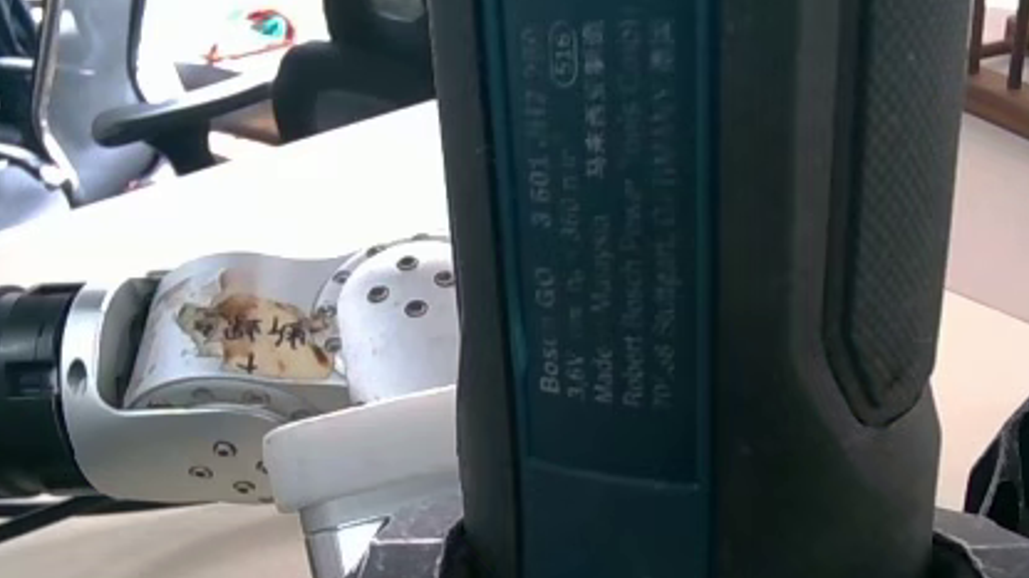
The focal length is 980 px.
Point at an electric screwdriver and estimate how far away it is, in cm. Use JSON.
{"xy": [700, 21], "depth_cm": 5.7}
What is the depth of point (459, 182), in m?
0.067
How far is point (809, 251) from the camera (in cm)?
6.1
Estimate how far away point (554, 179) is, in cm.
6.2
